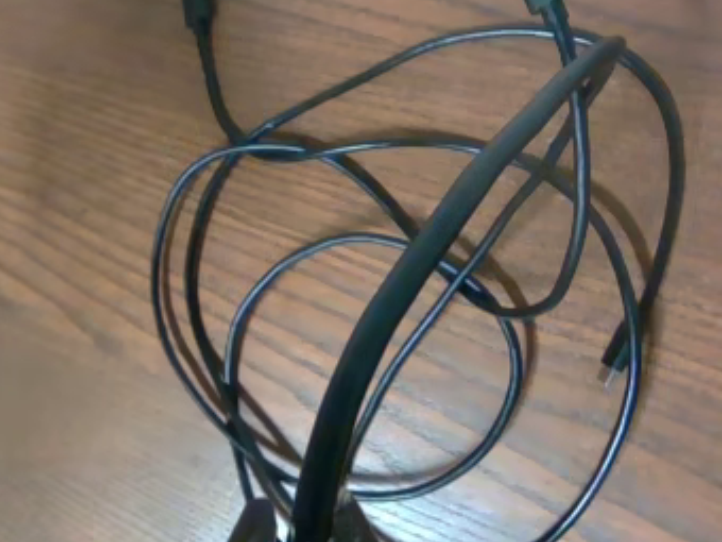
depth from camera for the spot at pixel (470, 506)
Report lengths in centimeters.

Its depth is about 29.8 cm.

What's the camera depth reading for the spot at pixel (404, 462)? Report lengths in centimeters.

30.9 cm.

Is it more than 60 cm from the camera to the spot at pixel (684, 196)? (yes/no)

no

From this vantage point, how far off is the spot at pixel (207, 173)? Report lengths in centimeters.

35.6 cm, roughly.

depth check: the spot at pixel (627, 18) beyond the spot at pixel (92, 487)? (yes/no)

no

